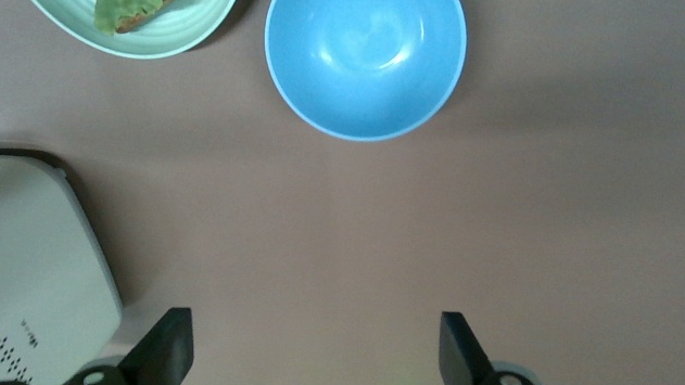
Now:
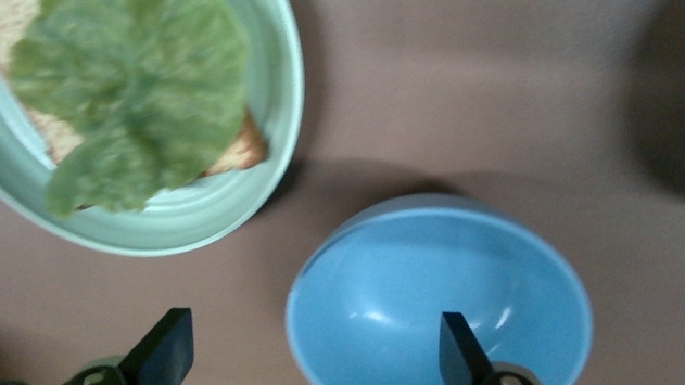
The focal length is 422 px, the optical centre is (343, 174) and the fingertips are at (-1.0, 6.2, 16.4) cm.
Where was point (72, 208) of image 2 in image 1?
[114, 23]
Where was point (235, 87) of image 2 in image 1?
out of view
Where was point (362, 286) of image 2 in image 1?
[315, 25]
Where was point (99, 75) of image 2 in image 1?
out of view
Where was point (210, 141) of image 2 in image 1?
out of view
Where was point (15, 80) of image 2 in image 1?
out of view
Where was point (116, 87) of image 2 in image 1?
out of view
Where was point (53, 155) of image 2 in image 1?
out of view
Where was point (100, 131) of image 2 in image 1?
out of view
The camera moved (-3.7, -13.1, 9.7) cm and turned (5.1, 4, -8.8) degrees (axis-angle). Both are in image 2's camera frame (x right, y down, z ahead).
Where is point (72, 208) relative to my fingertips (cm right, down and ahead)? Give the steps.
Same point in image 1: (114, 23)
Lens distortion: small
Corrected for the turn = (114, 23) rotated by (-5.1, -4, 8.8) degrees = (106, 24)
Disparity in y = 24 - 208 = -184 px
Pixels from centre = 24 - 174 = -150 px
Depth = (focal length · move down - pixels from centre · move ahead) / disparity = (422 · (-13.1) - (-150) · 9.7) / (-184) = (-5528.2 - (-1455)) / (-184) = -4073.2 / (-184) = 22.1 cm
Right of the camera ≈ -14.4 cm
Down from the camera ≈ 1.8 cm
From the fingertips = (right, down, depth) - fingertips = (-14.4, 1.8, 22.1) - (-1.0, 6.2, 16.4) = (-13.4, -4.4, 5.7) cm
Would closing now pinch that exact spot? no
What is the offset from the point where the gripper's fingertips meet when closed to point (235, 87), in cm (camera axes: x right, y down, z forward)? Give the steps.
Same point in image 1: out of view, so can't triangulate
Depth ≈ 17.8 cm
Right of the camera = (x - centre x) · depth / focal length = (235 - 343) · 17.8 / 422 = -4.6 cm
Down from the camera = (y - centre y) · depth / focal length = (87 - 174) · 17.8 / 422 = -3.7 cm
From the fingertips = (right, down, depth) - fingertips = (-4.6, -3.7, 17.8) - (-1.0, 6.2, 16.4) = (-3.6, -9.9, 1.4) cm
Would closing now pinch that exact spot? no
